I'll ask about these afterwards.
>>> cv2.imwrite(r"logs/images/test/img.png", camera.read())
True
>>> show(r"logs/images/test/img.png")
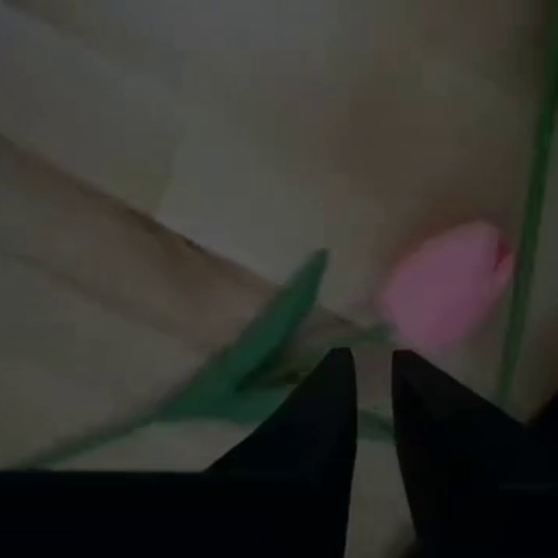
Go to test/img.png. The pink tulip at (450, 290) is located 0.07 m from the end effector's fingertips.
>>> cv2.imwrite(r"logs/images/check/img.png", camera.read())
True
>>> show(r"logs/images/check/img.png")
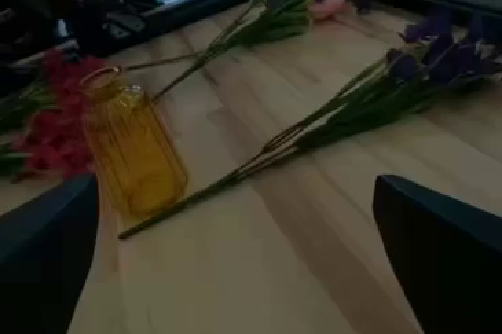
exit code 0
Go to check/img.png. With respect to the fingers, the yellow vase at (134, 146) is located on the left.
